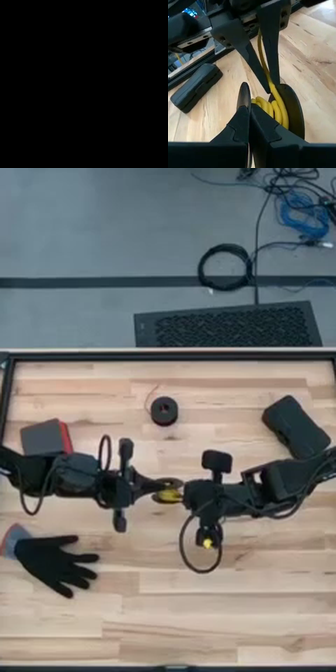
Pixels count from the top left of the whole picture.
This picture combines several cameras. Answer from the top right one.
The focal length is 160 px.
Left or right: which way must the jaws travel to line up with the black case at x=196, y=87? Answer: left
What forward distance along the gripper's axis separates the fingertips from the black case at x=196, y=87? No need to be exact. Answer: 12in
